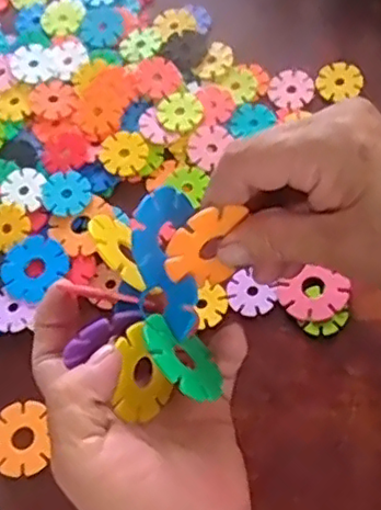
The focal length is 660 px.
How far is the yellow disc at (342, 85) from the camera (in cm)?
45.8
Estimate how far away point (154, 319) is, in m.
0.257
